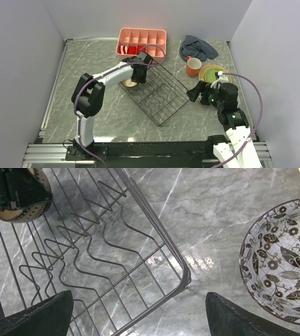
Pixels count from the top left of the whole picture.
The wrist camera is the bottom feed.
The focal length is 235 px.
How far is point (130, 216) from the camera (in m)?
0.373
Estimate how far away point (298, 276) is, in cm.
24.9
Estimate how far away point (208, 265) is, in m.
0.305
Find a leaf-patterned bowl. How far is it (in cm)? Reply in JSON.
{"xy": [290, 263], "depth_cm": 25.3}
